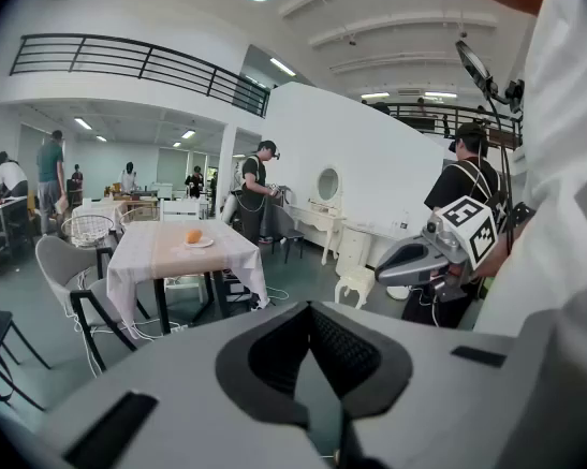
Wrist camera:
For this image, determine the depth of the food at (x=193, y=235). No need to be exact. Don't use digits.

Seventy-eight centimetres

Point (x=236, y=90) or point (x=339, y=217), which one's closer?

Point (x=339, y=217)

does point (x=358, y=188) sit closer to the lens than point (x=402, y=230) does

No

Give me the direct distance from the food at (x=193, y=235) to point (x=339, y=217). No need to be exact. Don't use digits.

Two hundred eleven centimetres

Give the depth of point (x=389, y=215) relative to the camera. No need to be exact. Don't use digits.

Two hundred nine centimetres

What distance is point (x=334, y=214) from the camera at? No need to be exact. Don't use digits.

Two hundred sixty centimetres

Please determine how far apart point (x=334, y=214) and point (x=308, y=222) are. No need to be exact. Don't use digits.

Forty-six centimetres

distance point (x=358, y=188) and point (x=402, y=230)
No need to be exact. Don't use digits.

Ninety-three centimetres

